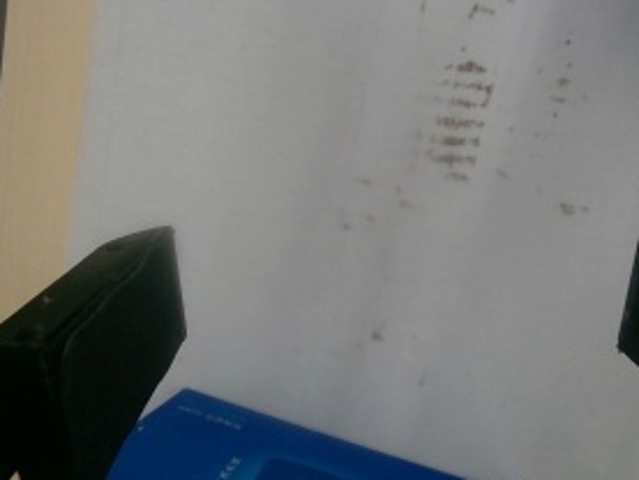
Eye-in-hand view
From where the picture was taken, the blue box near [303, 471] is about 12 in away.
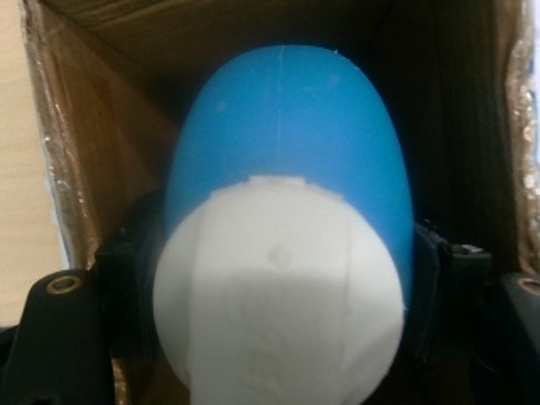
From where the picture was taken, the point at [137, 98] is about 4 in away.
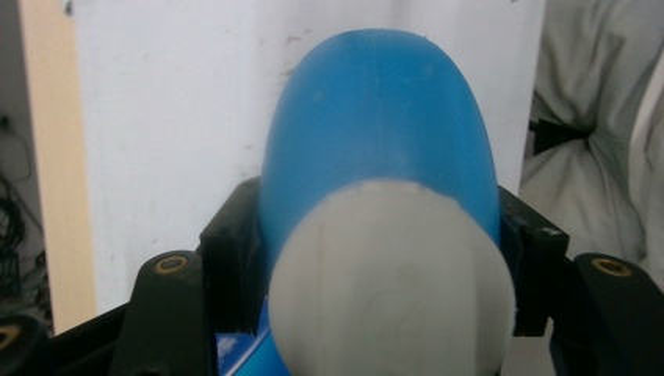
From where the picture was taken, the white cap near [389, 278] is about 2 in away.
